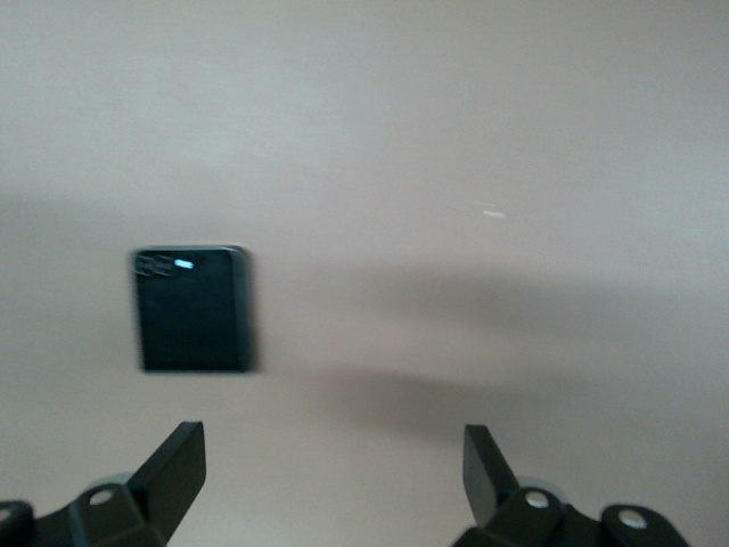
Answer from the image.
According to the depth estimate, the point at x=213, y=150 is 27.5 centimetres from the camera.
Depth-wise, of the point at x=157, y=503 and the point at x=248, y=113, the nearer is the point at x=157, y=503.
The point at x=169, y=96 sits 27.2 centimetres from the camera.
